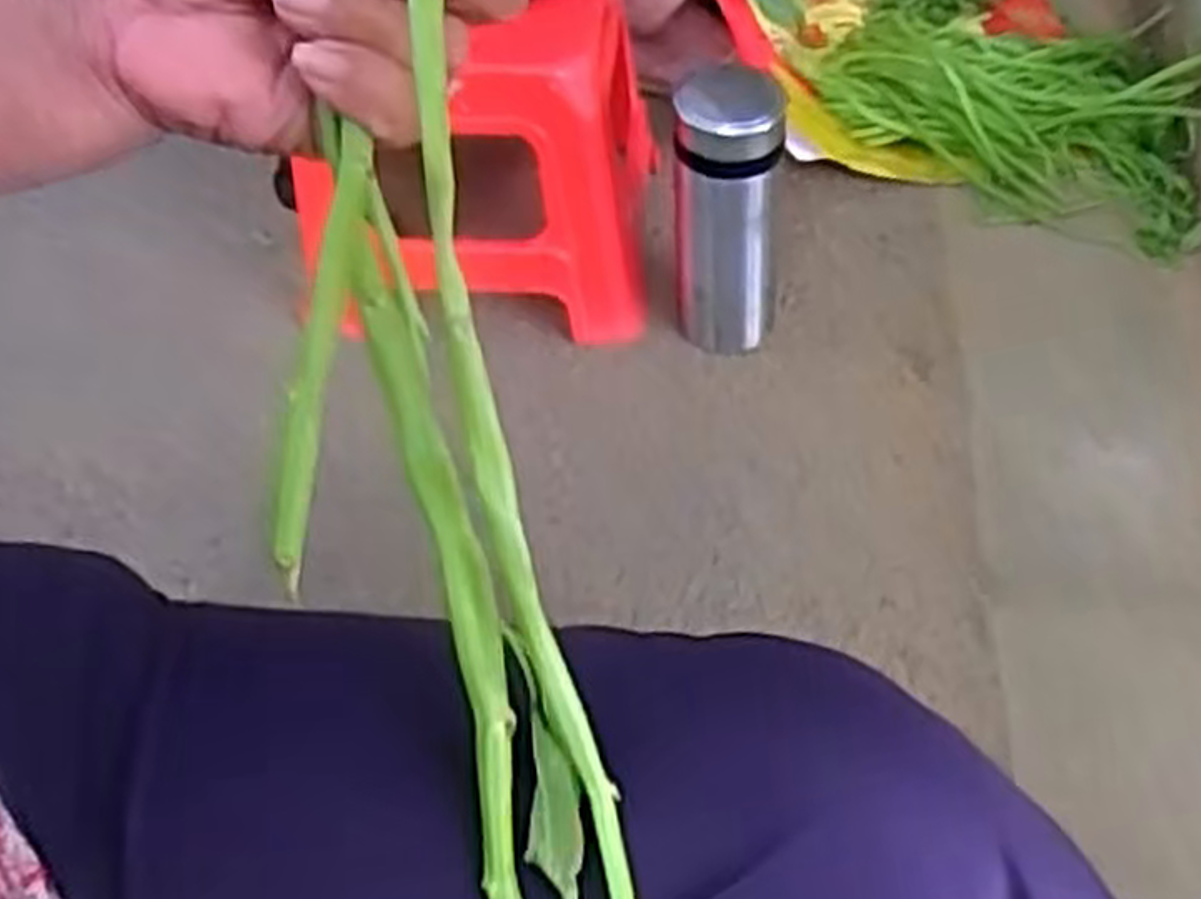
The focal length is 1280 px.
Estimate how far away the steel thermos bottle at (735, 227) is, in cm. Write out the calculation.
Edge pixels: (728, 62), (728, 357)
Actual size ≈ 23.9 cm
Size in pixels = 357 - 62 = 295 px
Depth = focal length * actual size / size in pixels = 1280 * 23.9 / 295 = 103.7 cm
